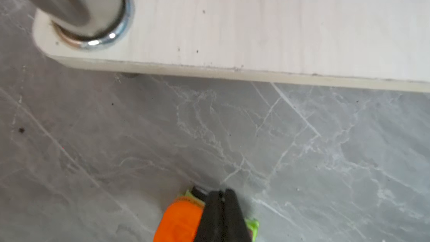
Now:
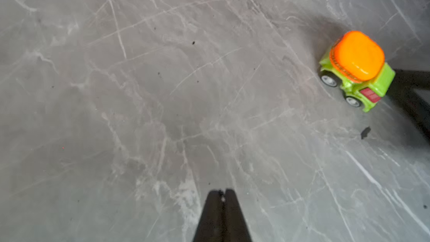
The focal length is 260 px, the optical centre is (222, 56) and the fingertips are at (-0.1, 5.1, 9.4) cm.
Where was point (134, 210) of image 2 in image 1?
out of view
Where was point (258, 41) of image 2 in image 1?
[78, 216]
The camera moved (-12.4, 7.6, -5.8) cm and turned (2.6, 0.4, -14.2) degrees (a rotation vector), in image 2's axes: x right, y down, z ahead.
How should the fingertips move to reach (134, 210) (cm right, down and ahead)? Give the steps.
Same point in image 1: out of view, so can't triangulate
Depth ≈ 15.2 cm
Right of the camera ≈ -5.1 cm
Down from the camera ≈ 8.4 cm
Offset = (right, down, depth) − fingertips = (-5.1, 8.4, 15.2) − (-0.1, 5.1, 9.4) = (-5.0, 3.3, 5.8) cm
Between the fingers? no
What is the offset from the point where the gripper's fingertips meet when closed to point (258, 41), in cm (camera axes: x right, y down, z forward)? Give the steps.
Same point in image 1: (78, 216)
Lens distortion: small
Without the rotation = (78, 216) rotated by (-2.6, -0.4, 14.2) degrees = (34, 191)
Parallax in x = 34 − 258 = -224 px
Pixels from centre = 34 − 222 = -188 px
Depth = (focal length × move right − pixels from centre × move ahead) ÷ parallax = (260 × (-12.4) − (-188) × (-5.8)) ÷ (-224) = (-3224 − 1090.4) ÷ (-224) = -4314.4 ÷ (-224) = 19.3 cm
Right of the camera = (x − centre x) × depth ÷ focal length = (258 − 222) × 19.3 ÷ 260 = 2.7 cm
Down from the camera = (y − centre y) × depth ÷ focal length = (41 − 56) × 19.3 ÷ 260 = -1.1 cm
Offset = (right, down, depth) − fingertips = (2.7, -1.1, 19.3) − (-0.1, 5.1, 9.4) = (2.8, -6.2, 9.9) cm
Between the fingers? no
